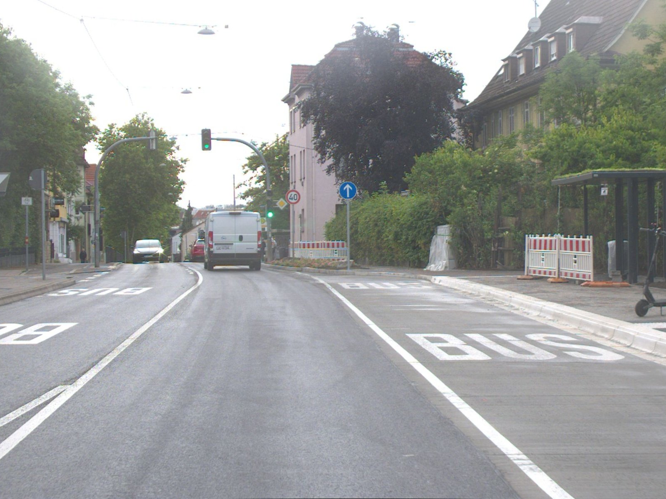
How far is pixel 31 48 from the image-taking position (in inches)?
2580

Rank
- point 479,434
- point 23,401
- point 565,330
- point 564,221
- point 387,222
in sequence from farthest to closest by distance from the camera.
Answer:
1. point 387,222
2. point 564,221
3. point 565,330
4. point 23,401
5. point 479,434

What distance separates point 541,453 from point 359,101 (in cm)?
5853

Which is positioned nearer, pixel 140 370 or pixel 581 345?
pixel 140 370

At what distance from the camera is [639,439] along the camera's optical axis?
10421 millimetres

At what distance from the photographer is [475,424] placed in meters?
11.1

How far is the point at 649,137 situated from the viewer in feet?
131

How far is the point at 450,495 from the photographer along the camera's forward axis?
8271 mm

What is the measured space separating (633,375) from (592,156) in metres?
25.3

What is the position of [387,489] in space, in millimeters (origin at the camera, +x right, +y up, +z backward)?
(326, -1431, -8548)

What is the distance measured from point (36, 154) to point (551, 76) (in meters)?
27.8

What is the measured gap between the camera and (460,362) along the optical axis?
1604 centimetres

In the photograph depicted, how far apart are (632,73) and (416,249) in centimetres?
1135

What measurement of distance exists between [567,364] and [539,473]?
7.00m

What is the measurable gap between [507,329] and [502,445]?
36.3ft

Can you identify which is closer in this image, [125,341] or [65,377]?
[65,377]

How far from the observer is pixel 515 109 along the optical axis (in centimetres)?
6624

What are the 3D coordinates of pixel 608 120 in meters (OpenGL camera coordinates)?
(9.38, 4.35, -48.38)

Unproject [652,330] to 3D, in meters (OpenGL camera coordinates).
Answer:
(4.12, -1.04, -18.37)

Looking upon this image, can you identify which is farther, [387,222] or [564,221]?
[387,222]

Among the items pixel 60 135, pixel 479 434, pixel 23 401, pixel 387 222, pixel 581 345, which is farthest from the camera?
pixel 60 135

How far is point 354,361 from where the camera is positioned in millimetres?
15989

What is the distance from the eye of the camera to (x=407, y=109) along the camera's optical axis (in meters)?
65.7
